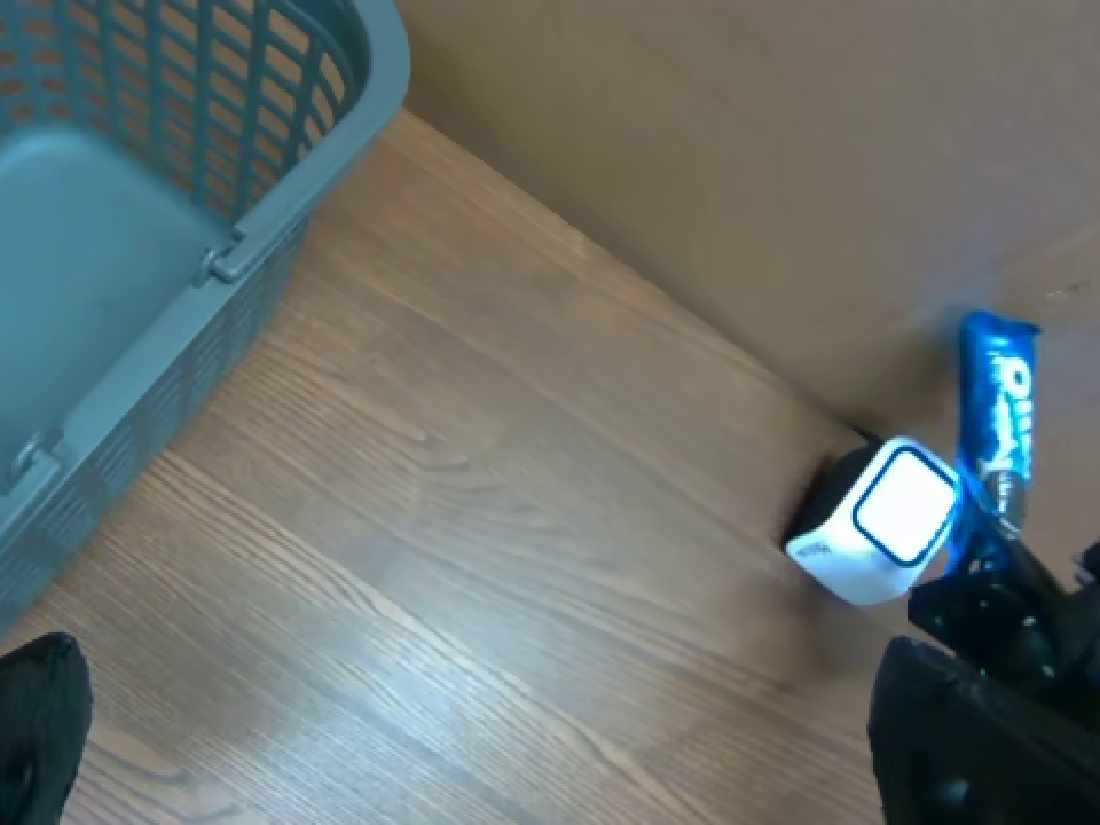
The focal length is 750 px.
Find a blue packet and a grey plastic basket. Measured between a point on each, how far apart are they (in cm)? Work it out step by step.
Blue packet: pixel (1000, 342), depth ≈ 53.5 cm
Grey plastic basket: pixel (37, 173), depth ≈ 54.7 cm
Offset in the image plane ≈ 71.7 cm
Depth offset = 54.7 - 53.5 = 1.2 cm
Total distance = √(offset in the image plane² + depth offset²) = √(71.7² + 1.2²) = 71.7 cm
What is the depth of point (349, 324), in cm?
59.7
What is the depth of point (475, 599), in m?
0.559
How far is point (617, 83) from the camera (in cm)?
57.0
